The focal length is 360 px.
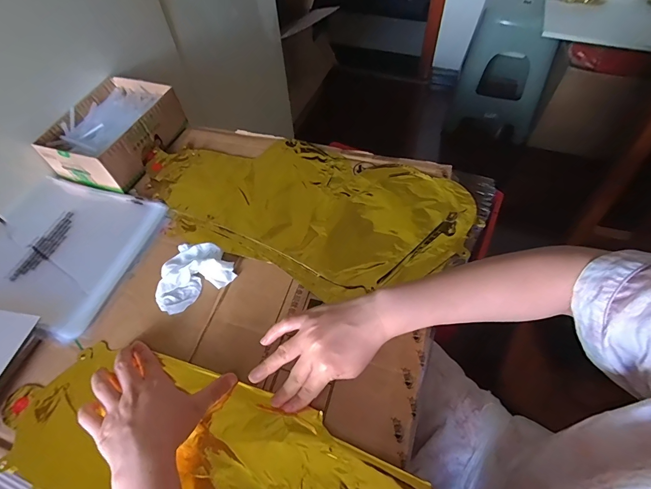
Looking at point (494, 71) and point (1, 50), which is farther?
point (494, 71)

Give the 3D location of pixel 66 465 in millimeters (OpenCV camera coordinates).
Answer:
(-247, 211, 347)

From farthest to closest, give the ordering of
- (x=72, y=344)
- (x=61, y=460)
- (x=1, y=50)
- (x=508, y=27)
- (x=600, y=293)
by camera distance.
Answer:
(x=508, y=27), (x=1, y=50), (x=72, y=344), (x=61, y=460), (x=600, y=293)

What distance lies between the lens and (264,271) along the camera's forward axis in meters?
0.47

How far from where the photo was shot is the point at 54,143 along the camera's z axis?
541 mm

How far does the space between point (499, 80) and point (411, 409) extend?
2.24 m

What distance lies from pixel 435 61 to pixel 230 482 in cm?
233.3

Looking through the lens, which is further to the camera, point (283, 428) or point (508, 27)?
point (508, 27)

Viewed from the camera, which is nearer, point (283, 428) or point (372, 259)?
point (283, 428)

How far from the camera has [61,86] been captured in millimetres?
591

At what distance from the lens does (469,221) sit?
19.68 inches

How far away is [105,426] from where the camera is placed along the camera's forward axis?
339 millimetres

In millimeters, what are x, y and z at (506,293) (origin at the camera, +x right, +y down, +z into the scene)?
(176, 47, 351)

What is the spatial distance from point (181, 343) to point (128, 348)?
57 millimetres

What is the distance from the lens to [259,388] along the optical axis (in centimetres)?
38.5

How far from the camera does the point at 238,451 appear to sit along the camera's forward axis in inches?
13.86

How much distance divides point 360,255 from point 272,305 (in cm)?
12.8

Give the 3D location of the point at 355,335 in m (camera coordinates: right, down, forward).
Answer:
(0.030, 0.088, 0.351)

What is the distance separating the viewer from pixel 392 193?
0.53 meters

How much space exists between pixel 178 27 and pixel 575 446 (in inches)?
83.92

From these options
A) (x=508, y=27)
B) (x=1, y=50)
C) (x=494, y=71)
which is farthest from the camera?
(x=494, y=71)

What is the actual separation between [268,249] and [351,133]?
1.86 m

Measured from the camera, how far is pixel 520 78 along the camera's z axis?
6.765ft
